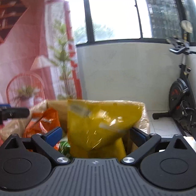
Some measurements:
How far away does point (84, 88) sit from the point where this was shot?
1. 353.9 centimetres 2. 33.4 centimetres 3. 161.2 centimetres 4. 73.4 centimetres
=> 3.
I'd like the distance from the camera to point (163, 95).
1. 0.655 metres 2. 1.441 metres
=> 2.
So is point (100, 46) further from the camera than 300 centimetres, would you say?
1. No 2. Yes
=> 1.
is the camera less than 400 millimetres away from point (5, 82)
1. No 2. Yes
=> 1.
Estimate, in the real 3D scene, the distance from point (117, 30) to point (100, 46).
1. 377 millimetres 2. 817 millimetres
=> 1.
